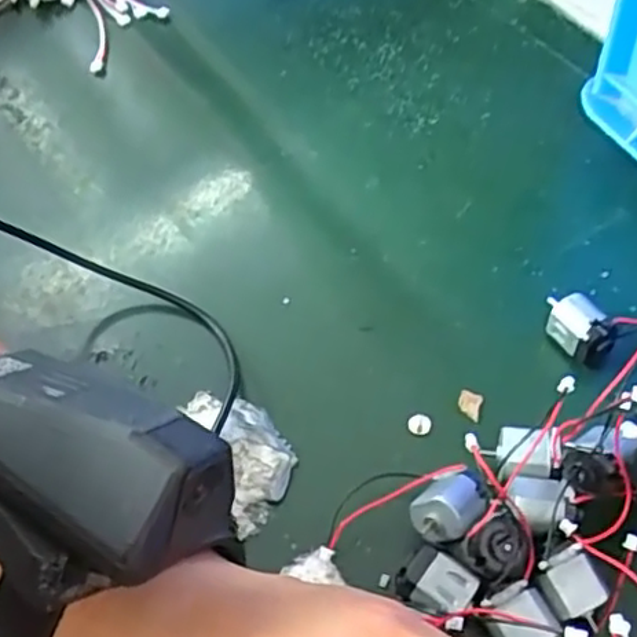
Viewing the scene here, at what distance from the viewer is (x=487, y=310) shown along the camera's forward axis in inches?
12.87

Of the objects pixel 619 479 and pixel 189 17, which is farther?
pixel 189 17

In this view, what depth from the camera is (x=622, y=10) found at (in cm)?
33.4

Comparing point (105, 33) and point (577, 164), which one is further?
point (105, 33)

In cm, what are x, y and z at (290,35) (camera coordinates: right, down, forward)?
(-1.5, -15.7, 44.5)

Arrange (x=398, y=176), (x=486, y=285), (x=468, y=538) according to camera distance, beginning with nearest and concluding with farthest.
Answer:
(x=468, y=538)
(x=486, y=285)
(x=398, y=176)

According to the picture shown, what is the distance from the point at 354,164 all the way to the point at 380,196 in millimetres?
28

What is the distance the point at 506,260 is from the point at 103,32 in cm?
27.2

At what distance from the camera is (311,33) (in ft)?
1.467

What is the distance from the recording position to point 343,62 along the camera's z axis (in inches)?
16.91

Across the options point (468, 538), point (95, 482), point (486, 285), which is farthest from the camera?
point (486, 285)

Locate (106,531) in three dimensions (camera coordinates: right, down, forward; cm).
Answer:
(-4.2, 4.2, 15.7)

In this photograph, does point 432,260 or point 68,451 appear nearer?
point 68,451

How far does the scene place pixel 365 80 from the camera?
16.62 inches

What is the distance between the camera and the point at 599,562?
0.801 feet

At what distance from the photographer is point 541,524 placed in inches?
10.14

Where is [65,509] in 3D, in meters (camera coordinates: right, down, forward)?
(-0.051, 0.039, 0.161)

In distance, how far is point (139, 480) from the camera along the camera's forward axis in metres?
0.156

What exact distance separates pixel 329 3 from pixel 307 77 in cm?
6.7

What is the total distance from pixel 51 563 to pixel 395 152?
277 millimetres

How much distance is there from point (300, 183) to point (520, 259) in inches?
4.44

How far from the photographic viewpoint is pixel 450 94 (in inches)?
15.77

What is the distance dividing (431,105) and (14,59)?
0.238 metres
